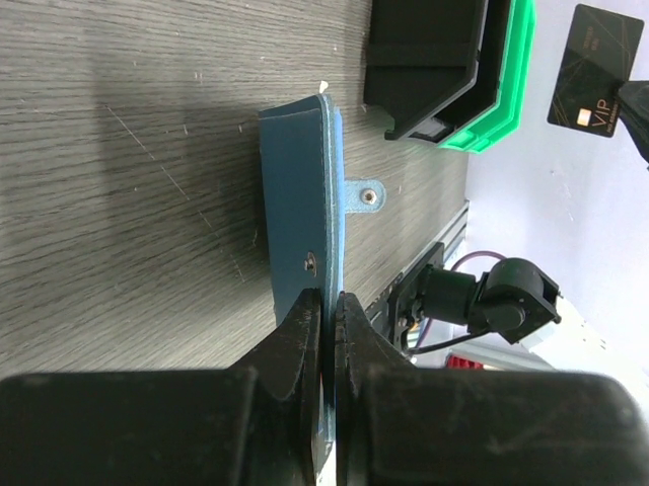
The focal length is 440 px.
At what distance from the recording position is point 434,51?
0.280 meters

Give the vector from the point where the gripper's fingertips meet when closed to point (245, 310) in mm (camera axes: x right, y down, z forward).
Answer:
(-42, 17, 84)

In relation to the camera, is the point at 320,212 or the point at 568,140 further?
the point at 568,140

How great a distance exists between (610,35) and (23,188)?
364mm

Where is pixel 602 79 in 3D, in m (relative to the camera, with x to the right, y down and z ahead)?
(0.200, -0.118, 0.309)

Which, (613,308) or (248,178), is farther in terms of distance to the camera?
(613,308)

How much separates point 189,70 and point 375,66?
172 millimetres

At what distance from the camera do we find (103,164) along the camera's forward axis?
14.7 centimetres

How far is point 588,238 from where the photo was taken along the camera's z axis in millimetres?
703

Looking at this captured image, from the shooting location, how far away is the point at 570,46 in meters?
0.308

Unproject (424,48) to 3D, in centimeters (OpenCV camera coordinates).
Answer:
(6.5, -12.7, 28.4)

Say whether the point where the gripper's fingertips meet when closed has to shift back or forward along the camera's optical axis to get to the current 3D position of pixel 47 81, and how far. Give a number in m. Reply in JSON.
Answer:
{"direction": "back", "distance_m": 0.022}

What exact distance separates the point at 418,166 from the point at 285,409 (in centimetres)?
45.3

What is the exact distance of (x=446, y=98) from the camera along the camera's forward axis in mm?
280

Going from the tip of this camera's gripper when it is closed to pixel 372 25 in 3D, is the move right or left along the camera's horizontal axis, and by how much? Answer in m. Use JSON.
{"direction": "right", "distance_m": 0.034}

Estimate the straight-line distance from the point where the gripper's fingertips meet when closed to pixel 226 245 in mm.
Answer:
79

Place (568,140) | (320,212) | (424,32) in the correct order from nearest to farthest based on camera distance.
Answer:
(320,212) → (424,32) → (568,140)

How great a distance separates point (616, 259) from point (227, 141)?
0.717 metres

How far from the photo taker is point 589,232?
699mm

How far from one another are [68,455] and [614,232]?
808mm

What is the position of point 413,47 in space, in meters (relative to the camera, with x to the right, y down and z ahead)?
(0.059, -0.129, 0.288)

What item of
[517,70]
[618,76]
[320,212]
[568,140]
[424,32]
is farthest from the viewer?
[568,140]

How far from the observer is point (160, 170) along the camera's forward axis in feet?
0.553

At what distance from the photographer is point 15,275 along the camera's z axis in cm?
12.8

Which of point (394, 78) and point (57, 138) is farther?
point (394, 78)

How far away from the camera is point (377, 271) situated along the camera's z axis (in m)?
0.415

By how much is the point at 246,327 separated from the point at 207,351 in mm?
31
